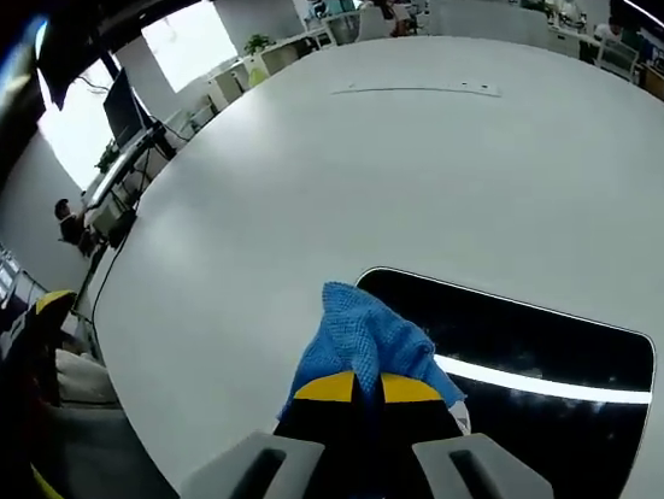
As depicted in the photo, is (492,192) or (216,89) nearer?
(492,192)

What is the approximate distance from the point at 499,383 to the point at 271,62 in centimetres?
422.1

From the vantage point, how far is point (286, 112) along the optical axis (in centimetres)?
42.7

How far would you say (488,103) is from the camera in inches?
10.19

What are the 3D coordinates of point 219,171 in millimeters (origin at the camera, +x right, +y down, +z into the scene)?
(-182, -126, 368)

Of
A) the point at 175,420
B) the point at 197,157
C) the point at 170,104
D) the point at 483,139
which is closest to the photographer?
the point at 175,420

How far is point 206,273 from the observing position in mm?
237

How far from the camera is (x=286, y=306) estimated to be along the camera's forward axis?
0.593 ft

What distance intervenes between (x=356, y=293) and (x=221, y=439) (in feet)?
0.495

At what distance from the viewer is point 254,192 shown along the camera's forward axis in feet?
0.938

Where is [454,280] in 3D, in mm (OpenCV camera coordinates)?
(78, 19, 147)

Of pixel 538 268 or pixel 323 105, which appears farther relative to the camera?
pixel 323 105

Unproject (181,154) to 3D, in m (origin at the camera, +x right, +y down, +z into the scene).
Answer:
(-0.413, -0.259, 0.568)

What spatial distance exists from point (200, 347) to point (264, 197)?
0.558 feet

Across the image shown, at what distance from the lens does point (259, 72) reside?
119.60 inches

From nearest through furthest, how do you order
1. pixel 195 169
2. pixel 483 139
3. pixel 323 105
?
pixel 483 139, pixel 323 105, pixel 195 169

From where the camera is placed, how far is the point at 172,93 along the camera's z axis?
3200mm

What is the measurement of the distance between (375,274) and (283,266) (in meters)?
0.078

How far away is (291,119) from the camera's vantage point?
391 millimetres

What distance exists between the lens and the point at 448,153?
217mm

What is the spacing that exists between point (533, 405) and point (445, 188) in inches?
6.88

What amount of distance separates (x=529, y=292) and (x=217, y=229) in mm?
301
